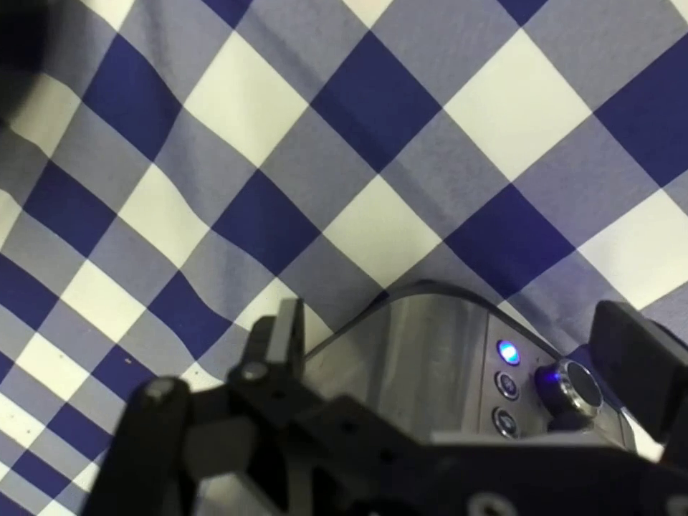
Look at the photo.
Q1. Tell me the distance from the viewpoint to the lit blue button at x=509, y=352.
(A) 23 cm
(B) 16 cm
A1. (A)

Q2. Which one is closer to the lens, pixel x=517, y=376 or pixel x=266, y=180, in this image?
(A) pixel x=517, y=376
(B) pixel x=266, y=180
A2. (A)

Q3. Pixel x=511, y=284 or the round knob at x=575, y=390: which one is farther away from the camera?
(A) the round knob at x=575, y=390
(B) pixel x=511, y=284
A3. (B)

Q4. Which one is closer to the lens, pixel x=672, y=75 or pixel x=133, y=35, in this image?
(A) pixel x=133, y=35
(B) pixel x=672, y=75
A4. (B)

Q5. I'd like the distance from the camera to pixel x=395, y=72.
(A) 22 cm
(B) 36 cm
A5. (A)

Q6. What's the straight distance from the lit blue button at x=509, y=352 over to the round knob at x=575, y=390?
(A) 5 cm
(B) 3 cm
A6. (B)

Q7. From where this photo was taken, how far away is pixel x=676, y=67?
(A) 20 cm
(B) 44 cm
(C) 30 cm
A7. (A)

